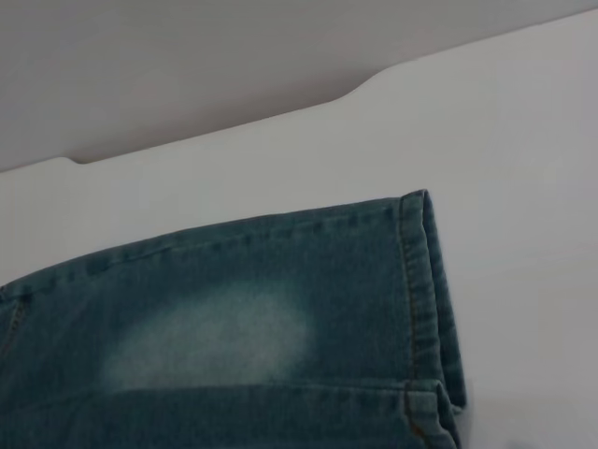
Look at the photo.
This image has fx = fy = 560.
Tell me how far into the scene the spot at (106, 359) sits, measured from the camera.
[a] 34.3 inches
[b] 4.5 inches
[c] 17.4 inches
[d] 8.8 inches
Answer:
c
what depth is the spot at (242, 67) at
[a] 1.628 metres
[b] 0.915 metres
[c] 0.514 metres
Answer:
c
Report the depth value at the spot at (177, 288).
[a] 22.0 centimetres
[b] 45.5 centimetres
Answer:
b
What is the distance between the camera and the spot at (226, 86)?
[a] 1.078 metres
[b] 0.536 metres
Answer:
b
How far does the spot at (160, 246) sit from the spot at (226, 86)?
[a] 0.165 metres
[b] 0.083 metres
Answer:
a
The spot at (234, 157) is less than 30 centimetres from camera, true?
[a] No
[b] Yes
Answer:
a
